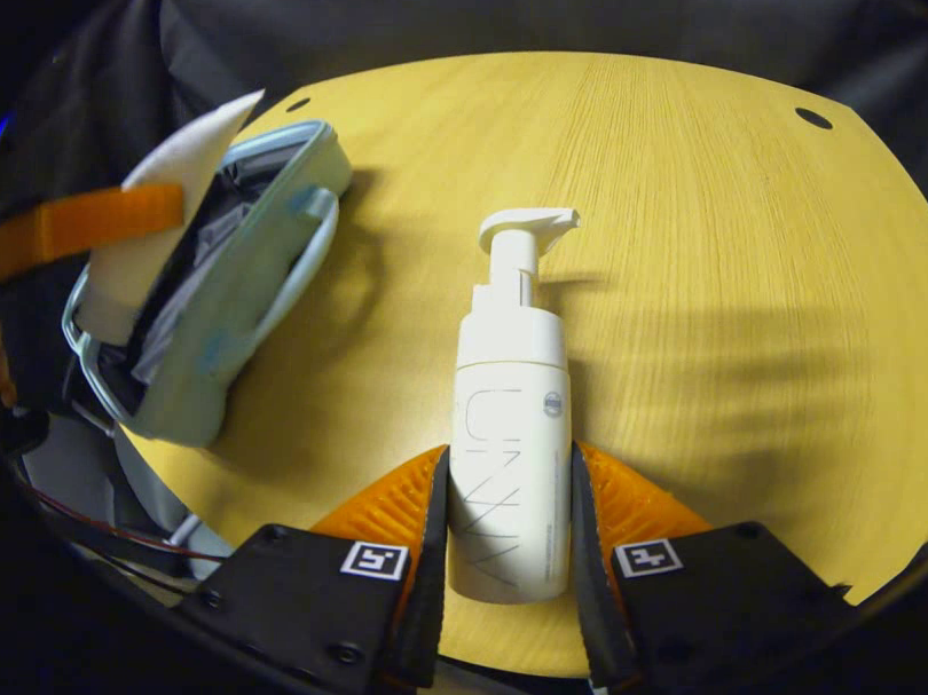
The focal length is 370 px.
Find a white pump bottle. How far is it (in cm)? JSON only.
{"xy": [512, 429], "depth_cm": 11.6}
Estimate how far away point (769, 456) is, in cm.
15.5
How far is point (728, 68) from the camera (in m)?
0.428
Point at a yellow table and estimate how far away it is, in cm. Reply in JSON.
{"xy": [752, 224], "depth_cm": 24.3}
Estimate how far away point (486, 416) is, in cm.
12.0
